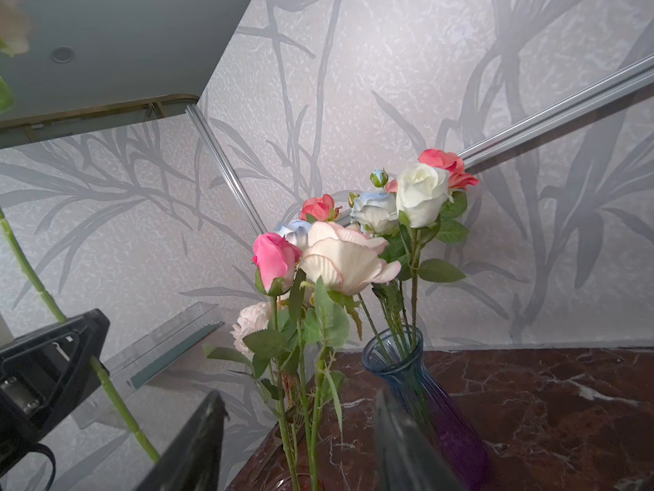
Should I tell a person facing the camera to turn to their right from the pink rose at pixel (278, 253) to find the purple vase?
no
Suppose the camera were aimed squarely at the pink rose at pixel (278, 253). Which way, right or left, should it pan to center the purple vase?
right
A horizontal line sweeps down the photo from the top edge. Which of the white rose at pixel (424, 192) or the purple vase does it touch first?
the white rose
